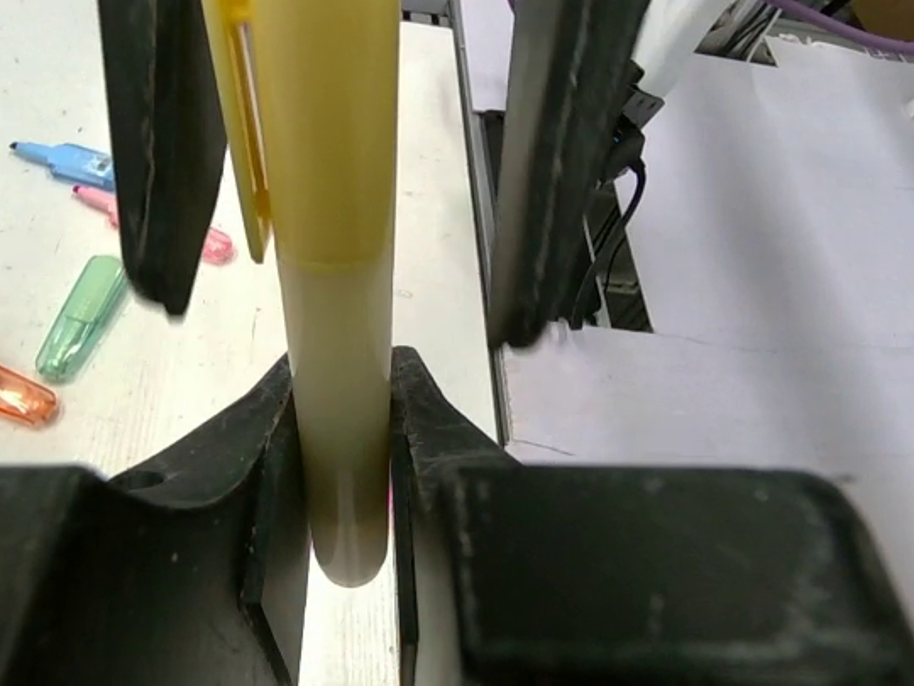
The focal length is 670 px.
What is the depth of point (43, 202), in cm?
44.9
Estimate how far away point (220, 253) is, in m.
0.446
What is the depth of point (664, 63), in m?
0.386
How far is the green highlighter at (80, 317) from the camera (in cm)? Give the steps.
Real size ~ 2.8 cm
Edges: (63, 308), (104, 331)
Size in the image = sqrt((104 - 63)**2 + (331 - 308)**2) = 47 px
Depth = focal length * real size / size in the image = 670 * 2.8 / 47 = 39.9 cm
